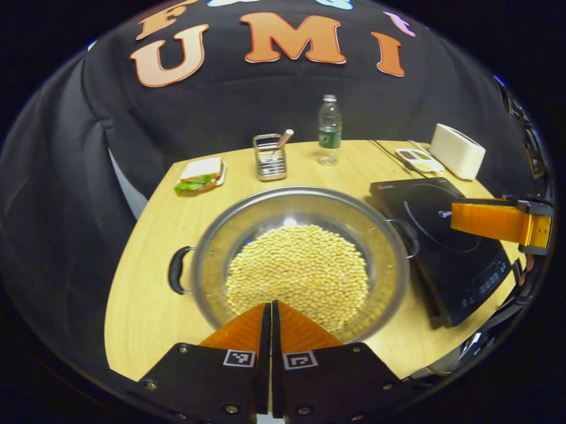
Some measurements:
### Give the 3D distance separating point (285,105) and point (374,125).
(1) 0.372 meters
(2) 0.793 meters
(1) 0.372 meters

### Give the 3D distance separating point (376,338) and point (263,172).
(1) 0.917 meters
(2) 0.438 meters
(2) 0.438 meters

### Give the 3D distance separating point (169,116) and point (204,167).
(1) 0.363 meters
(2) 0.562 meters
(1) 0.363 meters

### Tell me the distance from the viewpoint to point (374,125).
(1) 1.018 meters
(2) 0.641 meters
(2) 0.641 meters

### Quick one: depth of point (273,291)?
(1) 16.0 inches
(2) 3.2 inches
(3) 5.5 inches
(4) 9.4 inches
(4) 9.4 inches

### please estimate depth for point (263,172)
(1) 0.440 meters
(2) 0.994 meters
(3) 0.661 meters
(1) 0.440 meters

